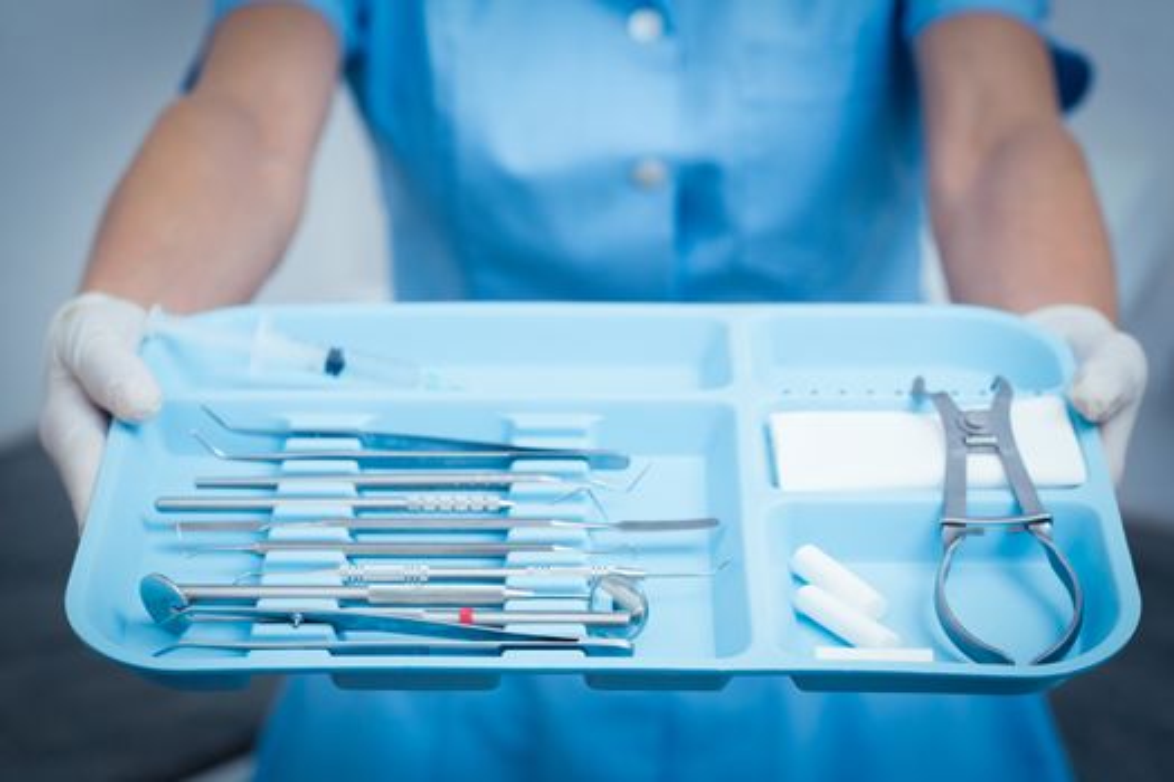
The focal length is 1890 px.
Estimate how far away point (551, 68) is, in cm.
79.1
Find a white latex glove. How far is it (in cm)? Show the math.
Location: (92, 385)
Endpoints: (79, 526), (108, 296)
Size in the image = √((108 − 79)² + (526 − 296)²) = 232 px
Physical size ≈ 8.0 cm
Distance from the camera = focal length × physical size / size in the image = 1890 × 8.0 / 232 = 65.2 cm
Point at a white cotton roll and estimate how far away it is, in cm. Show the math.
Location: (875, 655)
Endpoints: (817, 653), (931, 655)
Size in the image = √((931 − 817)² + (655 − 653)²) = 114 px
Physical size ≈ 3.5 cm
Distance from the camera = focal length × physical size / size in the image = 1890 × 3.5 / 114 = 58.0 cm
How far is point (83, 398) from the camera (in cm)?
65.7
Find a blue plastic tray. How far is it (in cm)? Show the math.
Location: (694, 474)
Endpoints: (103, 465), (1114, 510)
Size in the image = √((1114 − 103)² + (510 − 465)²) = 1012 px
Physical size ≈ 35.3 cm
Distance from the camera = focal length × physical size / size in the image = 1890 × 35.3 / 1012 = 65.9 cm
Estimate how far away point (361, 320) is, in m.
0.69
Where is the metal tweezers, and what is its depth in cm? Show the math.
Location: (408, 447)
Endpoints: (193, 434), (627, 461)
Size in the image = √((627 − 193)² + (461 − 434)²) = 435 px
Physical size ≈ 14.8 cm
Distance from the camera = focal length × physical size / size in the image = 1890 × 14.8 / 435 = 64.3 cm
